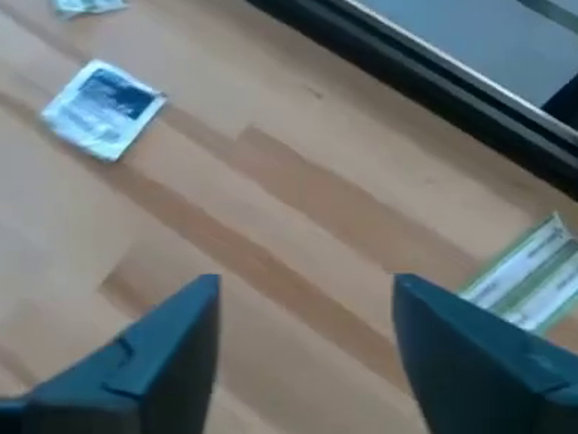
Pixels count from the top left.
the white packet @ (103, 105) ↔ the strip @ (532, 266) distance ... 23.9 cm
the surface at (121, 378) depth from viewpoint ... 6.1 cm
the strip @ (532, 266) distance from lens ... 25.5 cm
lens-to-surface at (531, 322) distance ... 24.4 cm
